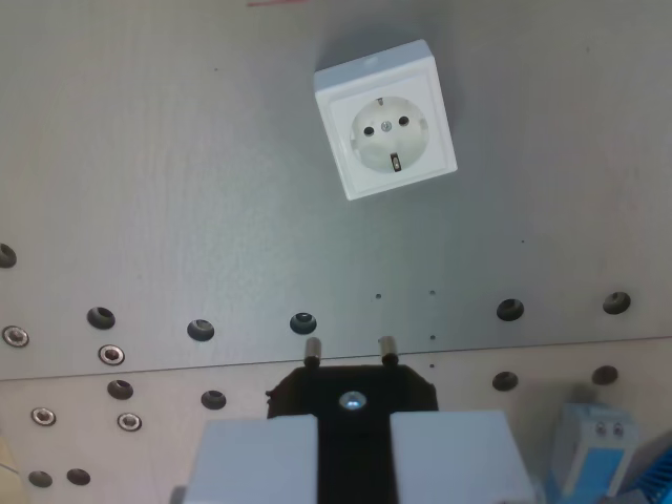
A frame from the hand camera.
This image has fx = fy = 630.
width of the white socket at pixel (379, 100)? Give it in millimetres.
Around 59 mm.
